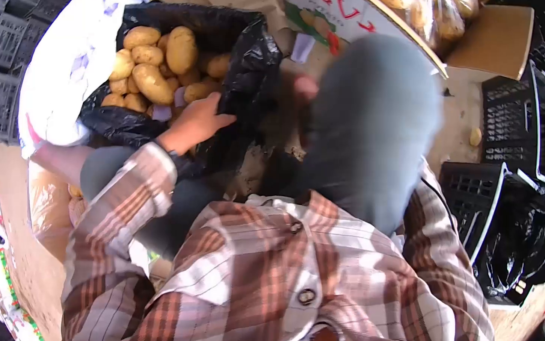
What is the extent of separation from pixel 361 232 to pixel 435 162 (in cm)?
57.3

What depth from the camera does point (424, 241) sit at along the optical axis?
26.9 cm

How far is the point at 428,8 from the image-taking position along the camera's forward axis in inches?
9.84

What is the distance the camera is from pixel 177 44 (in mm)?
498

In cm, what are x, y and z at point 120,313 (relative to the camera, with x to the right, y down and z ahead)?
(-13.4, 12.7, 14.2)

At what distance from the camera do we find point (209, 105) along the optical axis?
360 mm

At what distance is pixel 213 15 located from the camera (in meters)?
0.404

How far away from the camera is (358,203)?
256mm

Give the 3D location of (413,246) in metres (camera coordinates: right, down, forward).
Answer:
(0.207, 0.112, 0.282)

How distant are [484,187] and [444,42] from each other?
349 mm

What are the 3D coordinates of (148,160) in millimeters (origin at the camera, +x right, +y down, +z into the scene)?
(-164, -13, 276)

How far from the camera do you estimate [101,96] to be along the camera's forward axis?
0.519 meters

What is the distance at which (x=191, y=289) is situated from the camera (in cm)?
14.9

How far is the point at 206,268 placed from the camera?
6.67 inches
